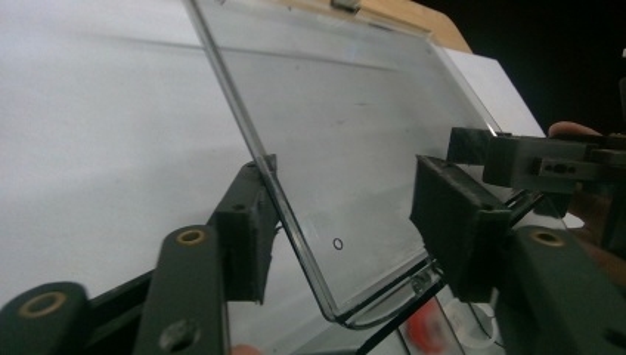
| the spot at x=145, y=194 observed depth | 10.1 cm |
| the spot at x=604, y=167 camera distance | 15.7 cm |
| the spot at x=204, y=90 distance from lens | 13.2 cm |
